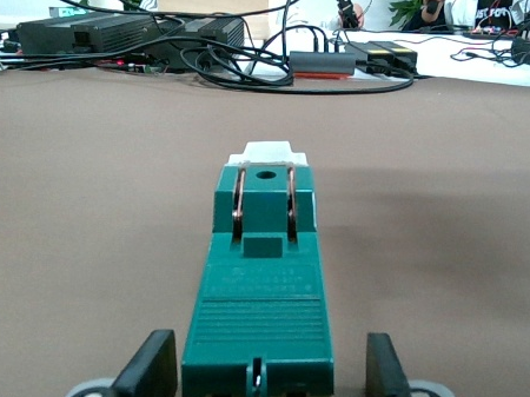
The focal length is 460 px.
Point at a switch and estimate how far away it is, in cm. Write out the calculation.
Position in the image: (262, 290)
Edges: (198, 290), (324, 288)
Span in pixels = sqrt((324 - 198)**2 + (290 - 288)**2) = 126 px
Actual span ~ 4.3 cm
Depth = focal length * actual span / span in pixels = 460 * 4.3 / 126 = 15.7 cm
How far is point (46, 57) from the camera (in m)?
0.618
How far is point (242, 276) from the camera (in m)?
0.162
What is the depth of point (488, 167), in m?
0.347
